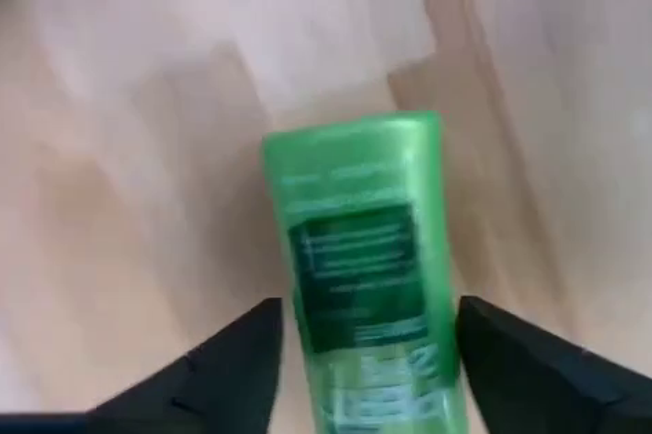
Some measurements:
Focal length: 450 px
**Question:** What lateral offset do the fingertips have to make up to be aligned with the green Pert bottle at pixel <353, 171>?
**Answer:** 0.3 inches to the left

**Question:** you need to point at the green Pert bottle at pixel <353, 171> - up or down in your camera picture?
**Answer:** up

